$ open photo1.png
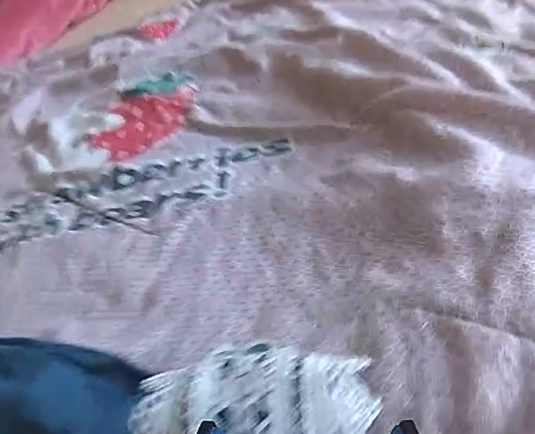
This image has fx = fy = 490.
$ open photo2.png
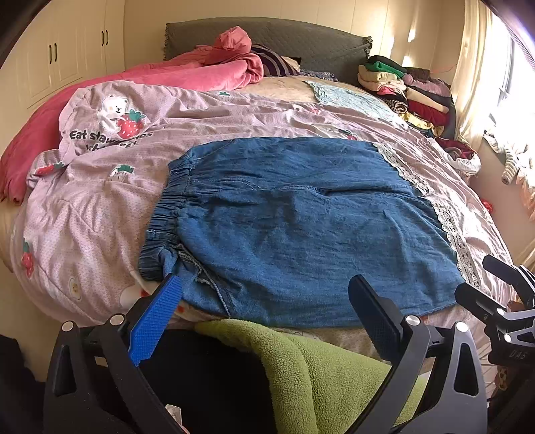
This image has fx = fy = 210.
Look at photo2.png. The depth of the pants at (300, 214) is 0.24 m.
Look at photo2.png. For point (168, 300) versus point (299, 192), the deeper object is point (299, 192).
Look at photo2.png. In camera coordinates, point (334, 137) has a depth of 0.45 m.
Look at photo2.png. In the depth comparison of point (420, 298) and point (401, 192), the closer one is point (420, 298).
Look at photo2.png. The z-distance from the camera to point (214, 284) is 0.18 m.
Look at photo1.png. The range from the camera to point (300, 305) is 0.19 m.
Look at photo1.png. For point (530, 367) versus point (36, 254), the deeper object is point (36, 254).
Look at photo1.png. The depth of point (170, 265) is 0.23 m.
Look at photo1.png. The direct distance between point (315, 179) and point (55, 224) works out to 0.17 m.
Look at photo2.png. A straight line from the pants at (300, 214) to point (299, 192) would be 0.04 m long.
